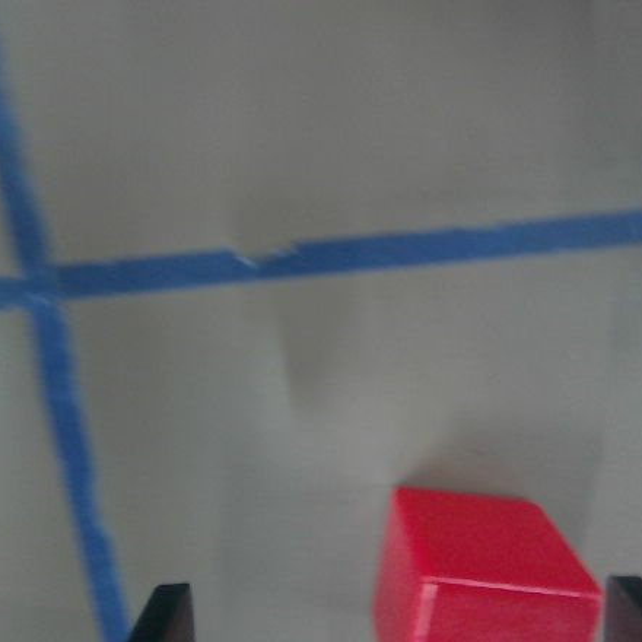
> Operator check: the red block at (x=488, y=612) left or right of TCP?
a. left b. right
b
